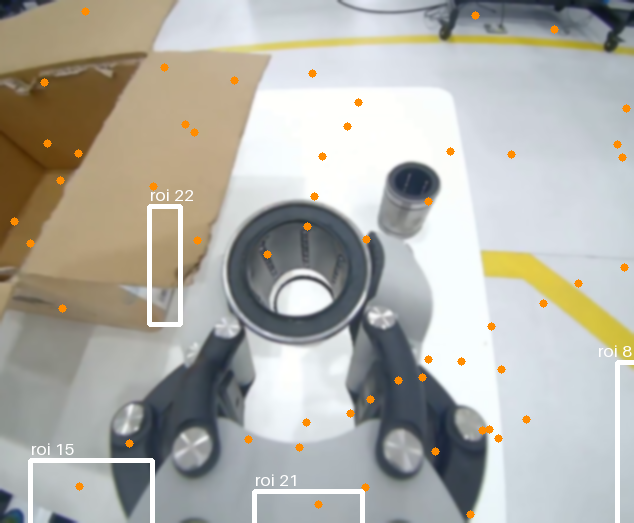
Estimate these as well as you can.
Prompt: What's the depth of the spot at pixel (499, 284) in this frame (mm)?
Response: about 916 mm

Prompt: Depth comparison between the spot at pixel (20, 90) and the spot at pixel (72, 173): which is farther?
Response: the spot at pixel (72, 173)

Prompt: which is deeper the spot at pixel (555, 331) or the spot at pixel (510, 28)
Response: the spot at pixel (510, 28)

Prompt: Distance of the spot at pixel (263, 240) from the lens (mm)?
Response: about 103 mm

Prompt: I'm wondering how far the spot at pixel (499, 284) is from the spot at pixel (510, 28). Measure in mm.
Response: about 1706 mm

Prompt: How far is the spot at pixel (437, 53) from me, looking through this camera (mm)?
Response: about 1502 mm

